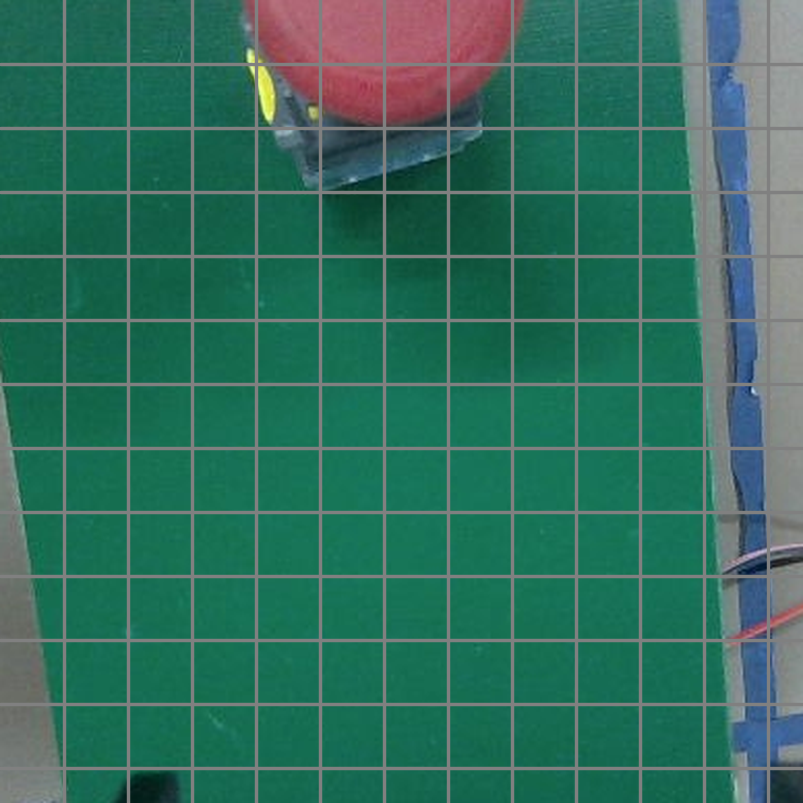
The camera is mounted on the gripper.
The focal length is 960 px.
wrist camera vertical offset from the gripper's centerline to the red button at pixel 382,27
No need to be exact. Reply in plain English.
The red button at pixel 382,27 is 120 mm up.

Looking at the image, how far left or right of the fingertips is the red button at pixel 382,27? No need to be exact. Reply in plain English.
For the red button at pixel 382,27: 14 mm to the left.

